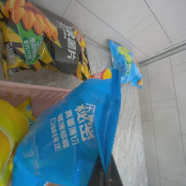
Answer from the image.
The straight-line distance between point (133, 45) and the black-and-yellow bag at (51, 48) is 363mm.
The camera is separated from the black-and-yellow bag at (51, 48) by 212mm.
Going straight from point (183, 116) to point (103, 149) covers 531mm.
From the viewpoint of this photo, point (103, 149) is 69mm away.
